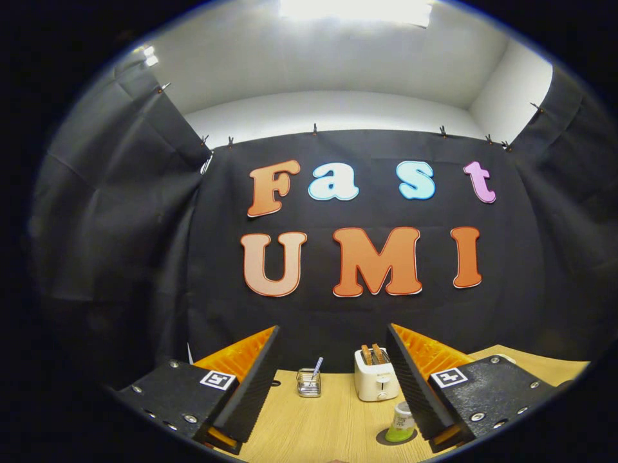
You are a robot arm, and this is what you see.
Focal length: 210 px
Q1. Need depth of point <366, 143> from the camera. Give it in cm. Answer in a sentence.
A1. Measured from the camera, point <366, 143> is 101.1 cm away.

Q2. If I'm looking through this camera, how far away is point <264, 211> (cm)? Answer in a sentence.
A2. Looking through the camera, point <264, 211> is about 93.6 cm away.

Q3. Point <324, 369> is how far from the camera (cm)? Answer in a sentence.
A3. Point <324, 369> has a depth from the camera of 66.8 cm.

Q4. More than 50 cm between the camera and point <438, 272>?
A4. yes

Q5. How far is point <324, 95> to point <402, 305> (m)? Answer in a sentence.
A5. As the crow flies, point <324, 95> to point <402, 305> is 1.991 m.

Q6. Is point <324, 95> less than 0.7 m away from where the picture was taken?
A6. no

